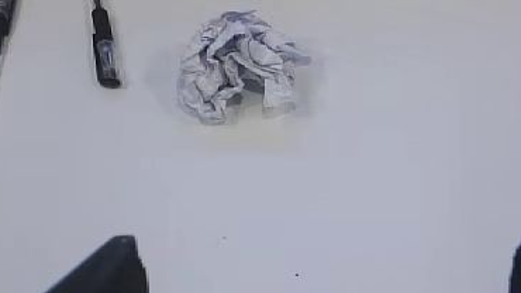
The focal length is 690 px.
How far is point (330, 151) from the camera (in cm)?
39.9
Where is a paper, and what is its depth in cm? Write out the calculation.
Position in the image: (237, 54)
Opposite edges: (192, 41), (288, 110)
Size in the image = sqrt((288 - 192)^2 + (110 - 41)^2) = 118 px
Actual size ≈ 7.0 cm
Distance from the camera = focal length * actual size / size in the image = 690 * 7.0 / 118 = 40.9 cm
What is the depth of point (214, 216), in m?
0.373
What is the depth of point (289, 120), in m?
0.413
